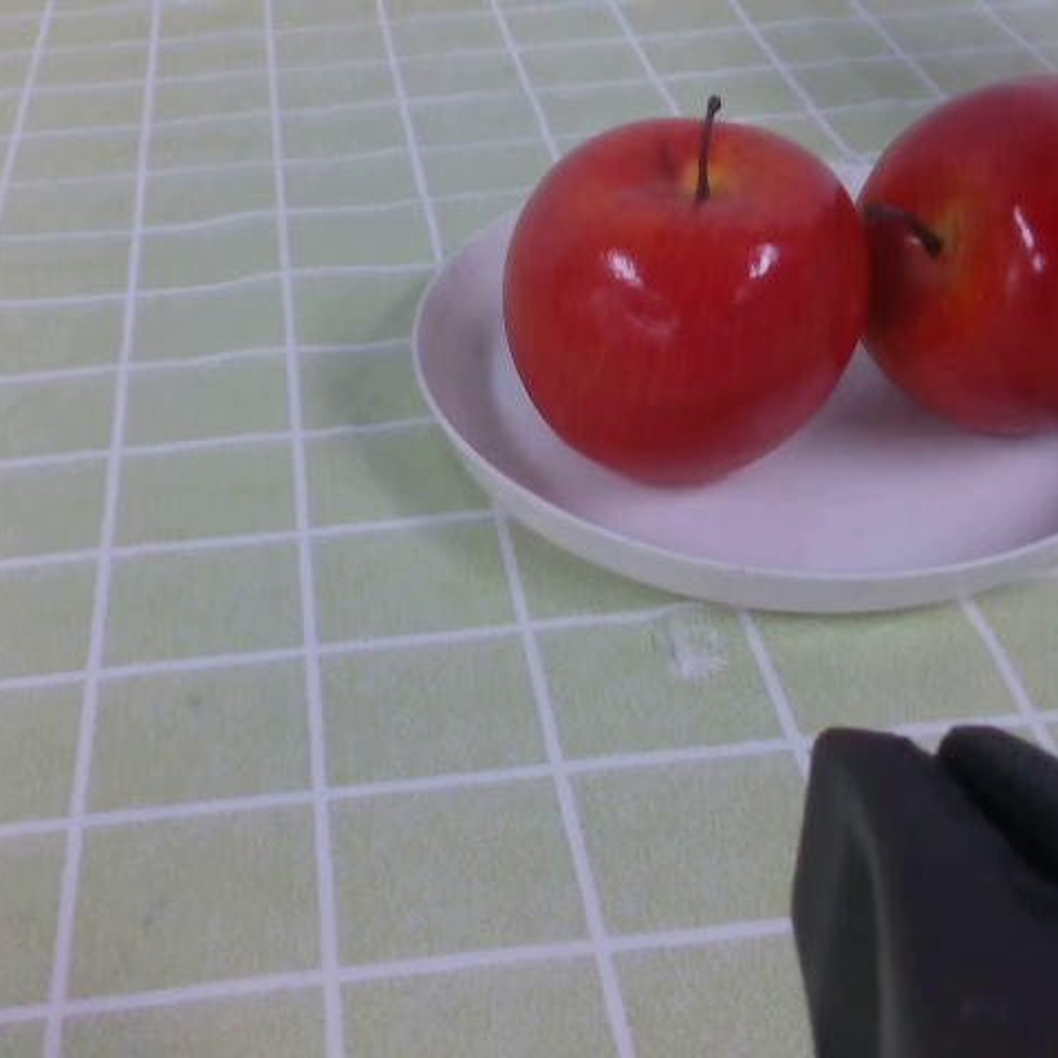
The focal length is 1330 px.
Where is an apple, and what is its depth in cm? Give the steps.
Pixel: (686, 298)
Edge pixels: (587, 457), (773, 132)
Size in the image = √((773 - 587)² + (457 - 132)²) = 374 px
Actual size ≈ 8.2 cm
Distance = focal length × actual size / size in the image = 1330 × 8.2 / 374 = 29.2 cm
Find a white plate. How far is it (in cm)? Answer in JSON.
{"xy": [807, 549], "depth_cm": 30.3}
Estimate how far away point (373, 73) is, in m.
0.52
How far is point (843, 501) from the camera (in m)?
0.31
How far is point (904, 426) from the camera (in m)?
0.33
